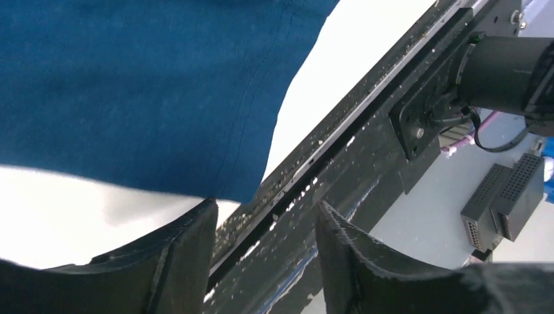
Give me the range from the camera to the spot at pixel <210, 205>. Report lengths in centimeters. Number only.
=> 13.1
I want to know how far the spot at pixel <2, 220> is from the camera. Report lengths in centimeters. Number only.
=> 11.3
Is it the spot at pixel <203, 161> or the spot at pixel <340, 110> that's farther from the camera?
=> spot at pixel <340, 110>
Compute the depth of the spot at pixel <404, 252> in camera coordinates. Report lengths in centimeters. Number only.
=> 36.2
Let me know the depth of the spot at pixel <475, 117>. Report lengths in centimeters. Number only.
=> 27.6
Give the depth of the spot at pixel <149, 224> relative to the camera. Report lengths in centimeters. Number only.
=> 15.0
